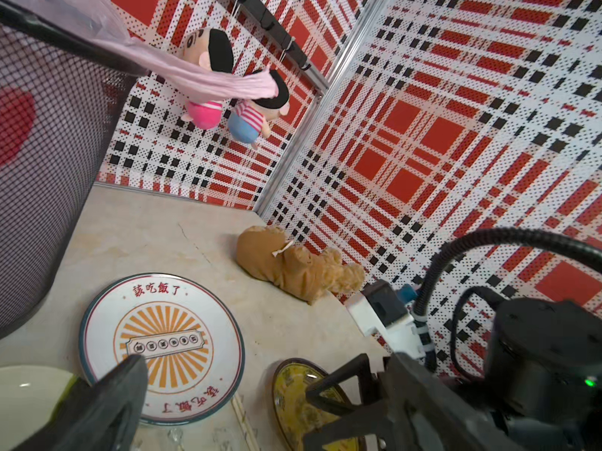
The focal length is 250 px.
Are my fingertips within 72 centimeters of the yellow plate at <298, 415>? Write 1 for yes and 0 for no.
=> 1
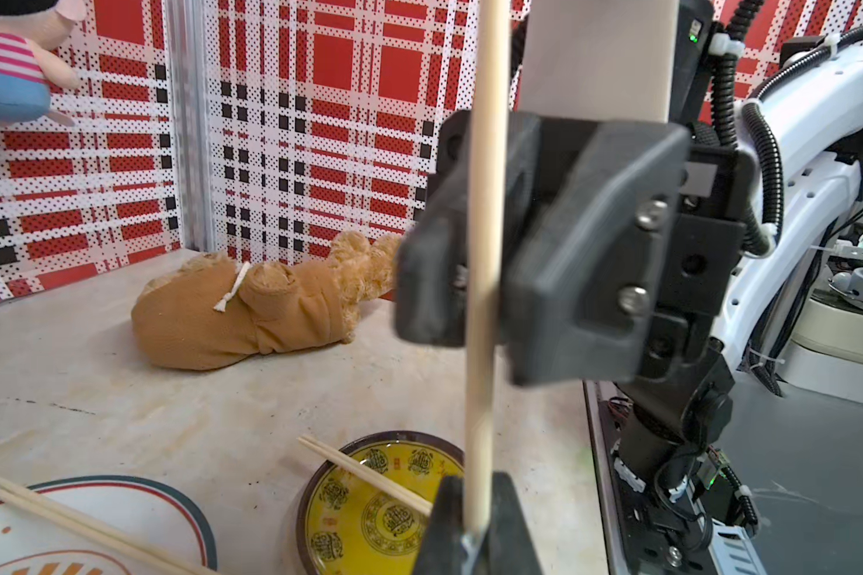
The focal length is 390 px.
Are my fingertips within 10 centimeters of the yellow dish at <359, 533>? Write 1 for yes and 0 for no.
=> 0
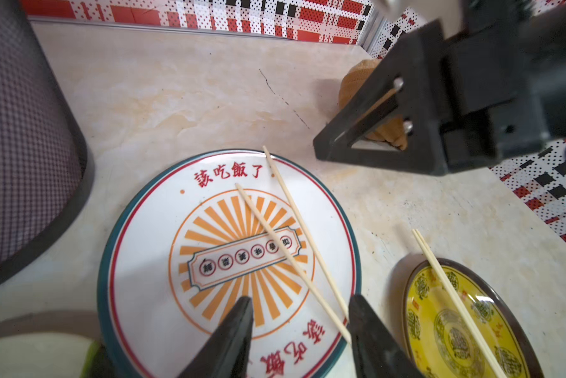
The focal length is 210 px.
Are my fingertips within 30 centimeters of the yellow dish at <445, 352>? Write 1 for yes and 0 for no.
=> 1
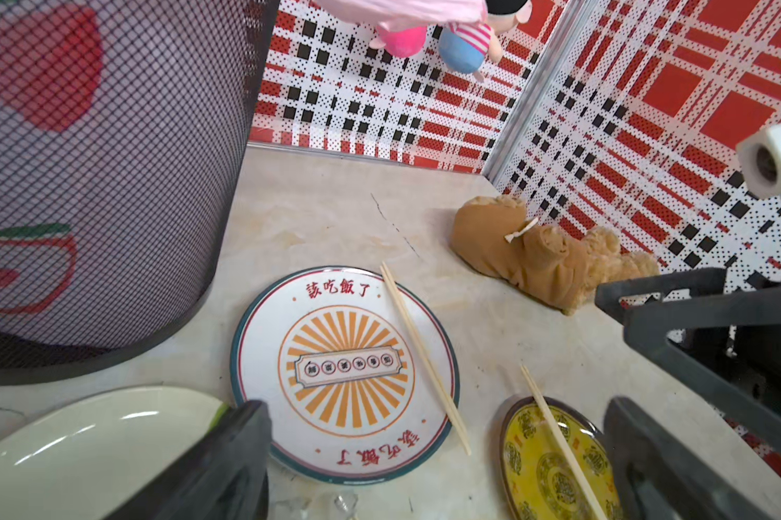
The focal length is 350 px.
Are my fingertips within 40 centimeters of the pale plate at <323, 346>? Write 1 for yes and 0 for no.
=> 1
